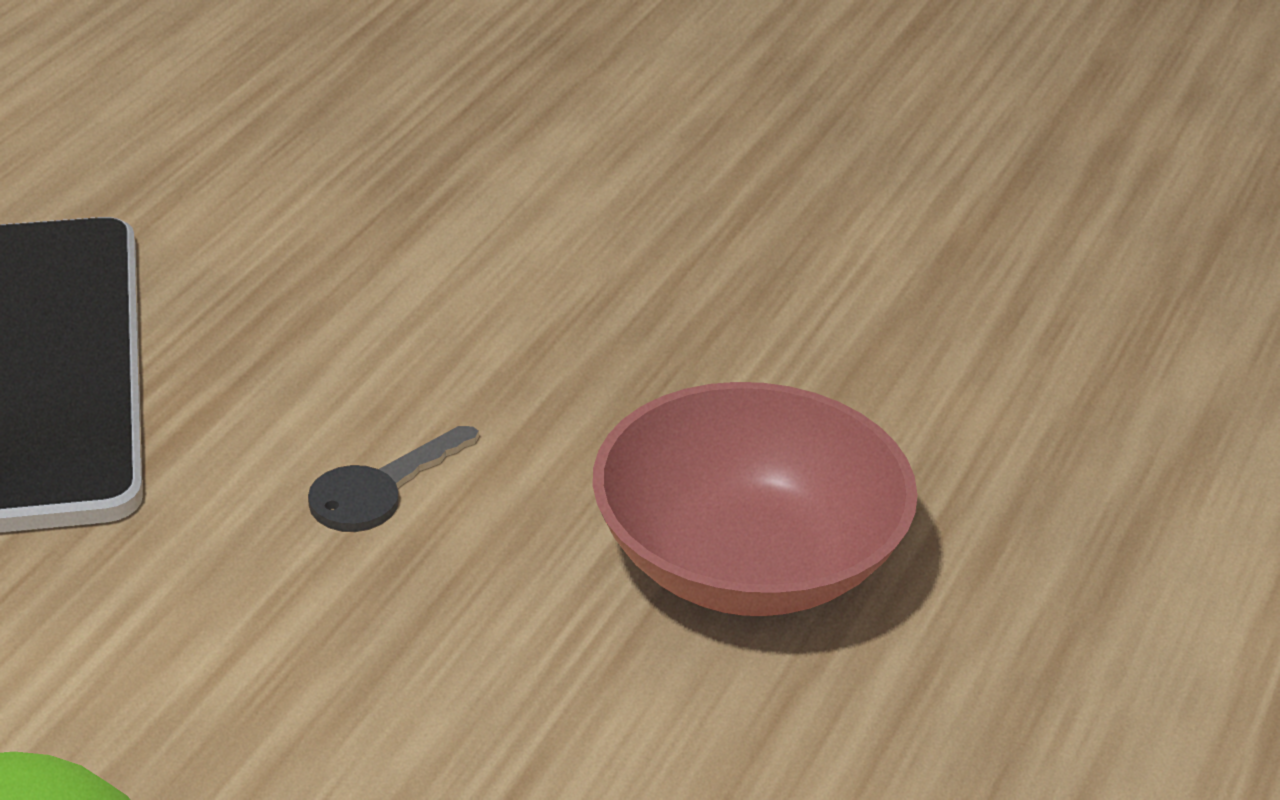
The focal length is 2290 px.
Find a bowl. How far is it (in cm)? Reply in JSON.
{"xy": [754, 495], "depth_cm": 64.8}
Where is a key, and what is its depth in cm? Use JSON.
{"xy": [376, 488], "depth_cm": 64.6}
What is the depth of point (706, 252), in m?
0.750
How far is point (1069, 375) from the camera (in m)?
0.704
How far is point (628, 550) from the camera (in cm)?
59.7
